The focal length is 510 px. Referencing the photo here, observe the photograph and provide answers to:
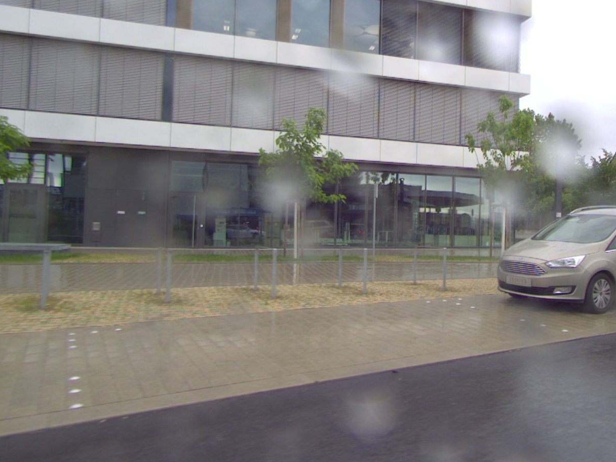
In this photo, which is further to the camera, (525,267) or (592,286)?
(525,267)

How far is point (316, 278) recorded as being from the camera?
10447 mm

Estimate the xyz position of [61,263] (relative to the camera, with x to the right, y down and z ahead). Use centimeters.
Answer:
(-601, 74, 1315)

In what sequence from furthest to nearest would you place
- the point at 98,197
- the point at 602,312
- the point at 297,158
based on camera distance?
the point at 98,197, the point at 297,158, the point at 602,312

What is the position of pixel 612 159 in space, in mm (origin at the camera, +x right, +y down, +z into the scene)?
(24545, -5518, 38395)

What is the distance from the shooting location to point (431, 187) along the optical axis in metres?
59.1

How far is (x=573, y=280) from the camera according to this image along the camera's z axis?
733 cm

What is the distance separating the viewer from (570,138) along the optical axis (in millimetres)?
57476

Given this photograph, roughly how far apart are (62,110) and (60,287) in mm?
15817

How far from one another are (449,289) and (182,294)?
4.73m

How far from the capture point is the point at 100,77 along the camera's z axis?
2326 cm

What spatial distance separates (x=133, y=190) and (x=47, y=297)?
16965 millimetres

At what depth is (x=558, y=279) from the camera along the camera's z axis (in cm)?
735

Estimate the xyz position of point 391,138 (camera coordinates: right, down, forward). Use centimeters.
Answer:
(429, -454, 2549)

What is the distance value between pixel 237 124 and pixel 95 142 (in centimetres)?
648

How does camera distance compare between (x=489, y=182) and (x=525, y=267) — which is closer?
(x=525, y=267)

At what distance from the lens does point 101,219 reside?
24207 mm

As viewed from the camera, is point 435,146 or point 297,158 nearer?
point 297,158

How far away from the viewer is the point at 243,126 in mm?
24099

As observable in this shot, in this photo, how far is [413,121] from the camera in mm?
25989

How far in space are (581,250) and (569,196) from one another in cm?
3865

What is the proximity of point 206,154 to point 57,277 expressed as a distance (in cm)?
1486

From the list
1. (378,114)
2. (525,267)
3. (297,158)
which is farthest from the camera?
(378,114)
